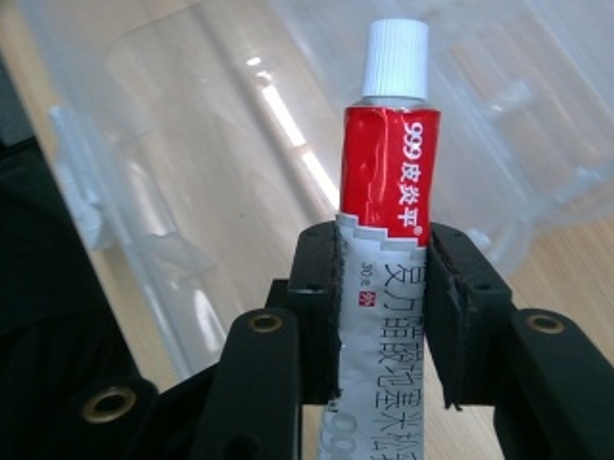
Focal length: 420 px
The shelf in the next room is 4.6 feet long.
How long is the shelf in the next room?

The shelf is 4.6 feet long.

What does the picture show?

A black gripper holds a red and silver-white tube with a white cap above a clear plastic container on a wooden surface.

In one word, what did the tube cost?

Unknown

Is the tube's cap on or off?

The cap is on.

Report the depth value at the box wall located at column 158, row 192. I need it in meters. Tell me briefly.

Around 0.325 m.

Find the real distance, not the image one, between the white cap located at column 396, row 60 and the box wall located at column 158, row 192. I need it in meters. Tell me briefly.

My estimate is 0.267 m.

How far into the scene is the white cap located at column 396, row 60, counting from the camera (meters)? Tell me briefly.

Around 0.093 m.

Tell me how far into the scene the surface at column 39, row 81 sits, measured from the camera. I need it in meters. Tell me briefly.

I'd estimate 0.356 m.

